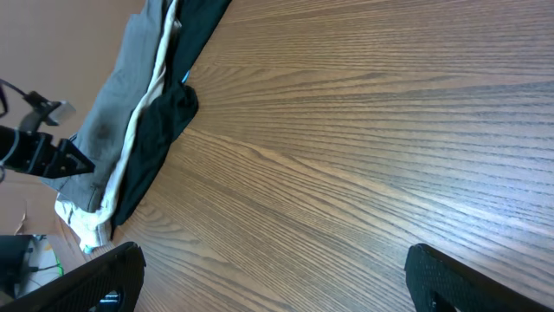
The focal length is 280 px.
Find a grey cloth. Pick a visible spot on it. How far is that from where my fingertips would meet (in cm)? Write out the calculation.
Where the fingertips would meet: at (273, 258), depth ≈ 9.5 cm
Grey cloth: at (99, 138), depth ≈ 58.2 cm
Ahead = object depth - fingertip depth = 58.2 - 9.5 = 48.7 cm
Right of the fingertips ≈ -36.6 cm
Down from the fingertips ≈ -7.0 cm
Distance = √(ahead² + right² + down²) = √(48.7² + (-36.6)² + (-7.0)²) = 61.3 cm
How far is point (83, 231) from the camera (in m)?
0.593
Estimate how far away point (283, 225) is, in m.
0.346
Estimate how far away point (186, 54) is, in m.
0.569
